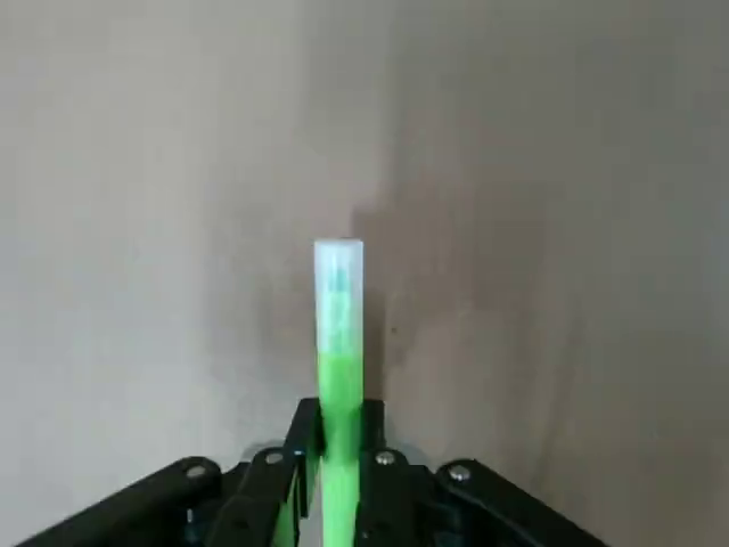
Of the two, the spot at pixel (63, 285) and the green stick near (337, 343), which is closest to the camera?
green stick near (337, 343)

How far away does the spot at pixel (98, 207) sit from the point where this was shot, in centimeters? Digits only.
18.5

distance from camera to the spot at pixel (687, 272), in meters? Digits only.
0.184

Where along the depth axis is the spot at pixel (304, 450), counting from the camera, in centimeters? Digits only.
11.8

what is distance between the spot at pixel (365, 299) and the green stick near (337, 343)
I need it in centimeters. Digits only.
5.2

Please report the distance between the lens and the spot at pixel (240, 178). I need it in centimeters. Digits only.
18.2

